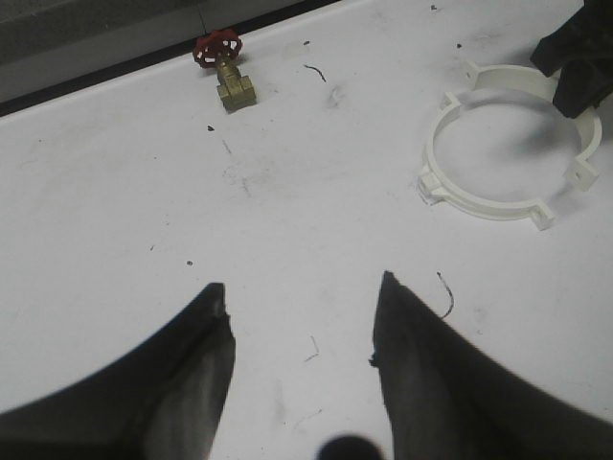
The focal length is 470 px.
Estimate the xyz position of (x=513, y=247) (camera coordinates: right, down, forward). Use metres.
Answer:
(0.163, 0.031, 0.372)

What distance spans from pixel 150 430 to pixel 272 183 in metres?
0.362

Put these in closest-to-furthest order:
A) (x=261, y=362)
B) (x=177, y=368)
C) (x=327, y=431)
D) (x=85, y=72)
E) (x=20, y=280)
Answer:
(x=177, y=368)
(x=327, y=431)
(x=261, y=362)
(x=20, y=280)
(x=85, y=72)

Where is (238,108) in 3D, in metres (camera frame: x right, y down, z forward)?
(-0.068, -0.100, 0.470)

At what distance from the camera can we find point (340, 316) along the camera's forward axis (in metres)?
0.358

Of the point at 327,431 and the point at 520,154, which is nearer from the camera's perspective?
the point at 327,431

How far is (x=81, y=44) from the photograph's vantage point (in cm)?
46.8

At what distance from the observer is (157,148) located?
455 mm

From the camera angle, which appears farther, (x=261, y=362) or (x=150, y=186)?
(x=150, y=186)

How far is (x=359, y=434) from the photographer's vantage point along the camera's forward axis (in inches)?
12.50

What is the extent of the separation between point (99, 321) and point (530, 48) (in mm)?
471

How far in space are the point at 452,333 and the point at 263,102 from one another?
1.341 ft

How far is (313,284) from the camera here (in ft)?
1.222

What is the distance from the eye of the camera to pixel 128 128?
1.542 ft

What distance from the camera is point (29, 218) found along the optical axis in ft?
1.399

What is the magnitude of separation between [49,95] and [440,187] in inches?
16.20

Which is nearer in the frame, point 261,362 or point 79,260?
point 261,362

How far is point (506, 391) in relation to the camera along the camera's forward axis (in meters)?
0.071

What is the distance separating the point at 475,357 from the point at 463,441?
1.6cm

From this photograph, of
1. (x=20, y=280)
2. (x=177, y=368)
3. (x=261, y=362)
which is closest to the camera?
(x=177, y=368)

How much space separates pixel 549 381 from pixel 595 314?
0.204 feet

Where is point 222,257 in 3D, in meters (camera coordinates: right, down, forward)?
(-0.071, 0.040, 0.391)

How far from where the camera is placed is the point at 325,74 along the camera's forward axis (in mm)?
483
